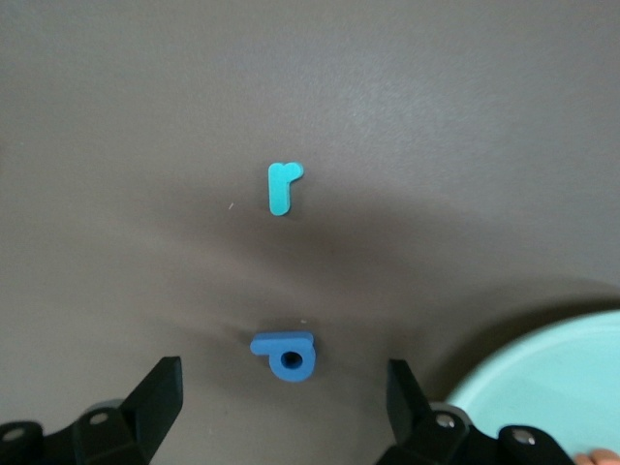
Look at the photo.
Figure out the distance from the fingertips to the blue plate at x=552, y=382. Roughly is fine. Write numbers in words.
Five inches
